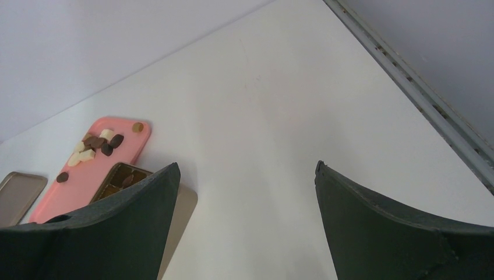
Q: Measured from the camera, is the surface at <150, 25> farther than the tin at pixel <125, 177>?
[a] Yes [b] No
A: [a]
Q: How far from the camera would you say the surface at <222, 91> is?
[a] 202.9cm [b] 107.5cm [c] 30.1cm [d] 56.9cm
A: [d]
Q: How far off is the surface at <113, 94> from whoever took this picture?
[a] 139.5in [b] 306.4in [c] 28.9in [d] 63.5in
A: [c]
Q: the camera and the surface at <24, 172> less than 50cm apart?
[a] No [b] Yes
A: [a]
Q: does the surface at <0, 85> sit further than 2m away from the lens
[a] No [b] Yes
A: [a]
